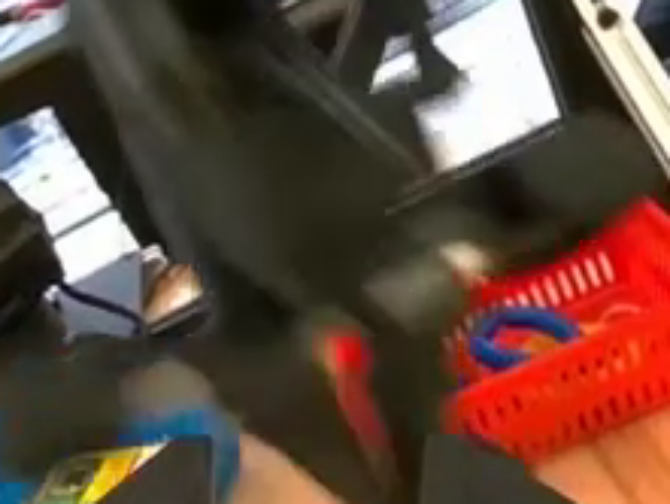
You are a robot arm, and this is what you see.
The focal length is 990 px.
Distance from camera to the point at (353, 22): does it exceed 40 cm? Yes
Between the point at (353, 22) and the point at (356, 459), what's the distance? Give it in cm. ~31 cm
Of the two, the point at (271, 314) and the point at (62, 129), which is closest to the camera? The point at (271, 314)
Which sits closer to the camera, the point at (601, 472) or the point at (307, 110), in this frame? The point at (307, 110)
Could you work out the distance between the point at (307, 110) and the point at (601, 472)? Give it in cm. ~22 cm
Compute the depth of the point at (356, 459) in camera coordinates. Give it in cm. ~26 cm
depth of the point at (298, 256)
Give it in cm. ~25 cm
